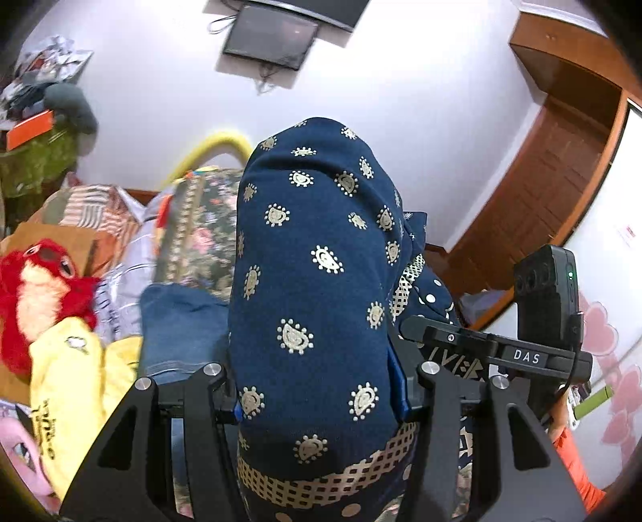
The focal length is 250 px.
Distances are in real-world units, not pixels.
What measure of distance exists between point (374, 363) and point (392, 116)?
155.4cm

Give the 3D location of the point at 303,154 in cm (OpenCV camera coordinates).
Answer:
(-0.7, -4.3, 9.5)

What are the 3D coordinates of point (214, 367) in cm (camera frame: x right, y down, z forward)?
(-3.7, 3.7, 7.3)

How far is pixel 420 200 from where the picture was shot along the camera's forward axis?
1.807 m

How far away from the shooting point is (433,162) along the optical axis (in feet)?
5.163

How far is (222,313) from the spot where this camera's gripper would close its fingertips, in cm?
24.7

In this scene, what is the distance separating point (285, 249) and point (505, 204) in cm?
231.2

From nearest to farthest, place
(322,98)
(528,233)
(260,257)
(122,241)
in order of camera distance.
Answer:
(260,257)
(122,241)
(322,98)
(528,233)

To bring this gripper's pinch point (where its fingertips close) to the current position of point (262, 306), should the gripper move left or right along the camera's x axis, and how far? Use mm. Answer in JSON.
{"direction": "left", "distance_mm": 18}

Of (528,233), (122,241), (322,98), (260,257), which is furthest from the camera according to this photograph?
(528,233)

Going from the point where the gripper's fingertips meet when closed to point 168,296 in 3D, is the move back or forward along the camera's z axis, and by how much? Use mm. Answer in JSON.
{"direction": "forward", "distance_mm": 178}

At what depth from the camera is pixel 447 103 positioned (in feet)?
4.065

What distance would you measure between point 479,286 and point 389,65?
1868mm

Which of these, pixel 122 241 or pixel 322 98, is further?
pixel 322 98

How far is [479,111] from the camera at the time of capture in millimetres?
1300

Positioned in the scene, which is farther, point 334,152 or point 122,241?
point 122,241

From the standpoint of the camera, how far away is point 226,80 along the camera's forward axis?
0.921 meters

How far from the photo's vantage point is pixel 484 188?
1.867 meters

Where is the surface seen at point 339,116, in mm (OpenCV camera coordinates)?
(101, -796, 1215)

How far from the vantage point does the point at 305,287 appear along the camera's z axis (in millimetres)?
72

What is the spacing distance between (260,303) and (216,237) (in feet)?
1.560

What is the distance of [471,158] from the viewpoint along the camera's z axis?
1.606 metres

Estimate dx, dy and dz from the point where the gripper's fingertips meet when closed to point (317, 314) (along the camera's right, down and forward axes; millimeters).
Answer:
(-1, -19, -62)

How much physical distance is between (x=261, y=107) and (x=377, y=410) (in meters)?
1.355

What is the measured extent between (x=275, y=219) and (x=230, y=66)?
4.246ft

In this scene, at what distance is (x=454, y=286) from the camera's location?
198.3cm

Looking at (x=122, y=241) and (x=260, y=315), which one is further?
(x=122, y=241)
